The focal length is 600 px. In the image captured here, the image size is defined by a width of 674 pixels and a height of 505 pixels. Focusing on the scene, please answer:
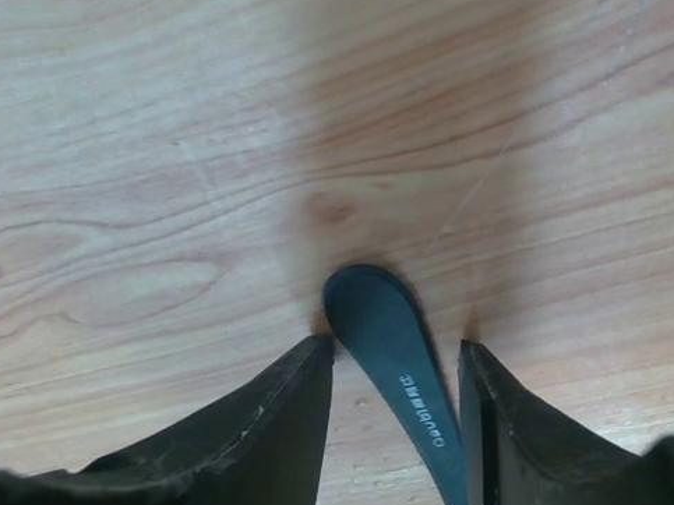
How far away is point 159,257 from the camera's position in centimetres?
14.0

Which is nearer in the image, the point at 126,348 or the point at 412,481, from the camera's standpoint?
the point at 126,348

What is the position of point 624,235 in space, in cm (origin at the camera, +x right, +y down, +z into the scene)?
(6.2, -0.4, 12.2)

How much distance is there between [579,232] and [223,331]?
88 mm

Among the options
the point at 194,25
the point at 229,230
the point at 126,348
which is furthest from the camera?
the point at 126,348

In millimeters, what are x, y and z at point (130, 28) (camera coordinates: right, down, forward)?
(-36, -39, 112)

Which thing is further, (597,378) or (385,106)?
(597,378)

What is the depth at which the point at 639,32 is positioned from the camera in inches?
3.90

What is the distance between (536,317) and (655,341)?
3.1cm

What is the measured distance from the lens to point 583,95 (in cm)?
10.7

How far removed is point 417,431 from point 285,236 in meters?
0.068

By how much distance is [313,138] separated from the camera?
0.390 feet

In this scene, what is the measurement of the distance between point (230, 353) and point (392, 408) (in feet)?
0.145

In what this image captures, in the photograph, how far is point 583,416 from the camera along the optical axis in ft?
0.507

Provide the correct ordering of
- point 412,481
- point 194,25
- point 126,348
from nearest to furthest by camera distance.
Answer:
point 194,25 < point 126,348 < point 412,481

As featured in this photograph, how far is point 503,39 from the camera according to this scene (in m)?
0.103

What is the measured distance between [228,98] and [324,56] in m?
0.020

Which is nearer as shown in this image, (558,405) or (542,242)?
(542,242)

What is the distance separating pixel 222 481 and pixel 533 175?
82mm

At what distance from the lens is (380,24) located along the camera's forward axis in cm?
10.5

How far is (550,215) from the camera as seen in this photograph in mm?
122

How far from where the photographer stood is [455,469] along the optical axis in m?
0.168

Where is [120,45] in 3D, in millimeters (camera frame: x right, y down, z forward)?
(-38, -37, 114)
